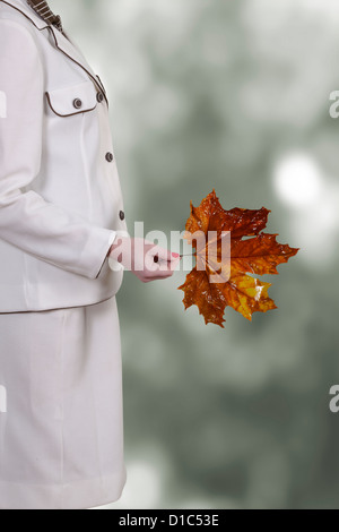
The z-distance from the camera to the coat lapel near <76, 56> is 2.70 meters.
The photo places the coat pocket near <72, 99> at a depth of 2.64 meters.
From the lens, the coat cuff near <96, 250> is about 2.56 meters away.
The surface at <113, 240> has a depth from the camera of 2.56 meters.
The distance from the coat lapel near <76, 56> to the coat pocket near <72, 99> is 0.12 meters.
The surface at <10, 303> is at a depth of 2.64 meters.
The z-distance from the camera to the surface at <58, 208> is 2.58 meters.
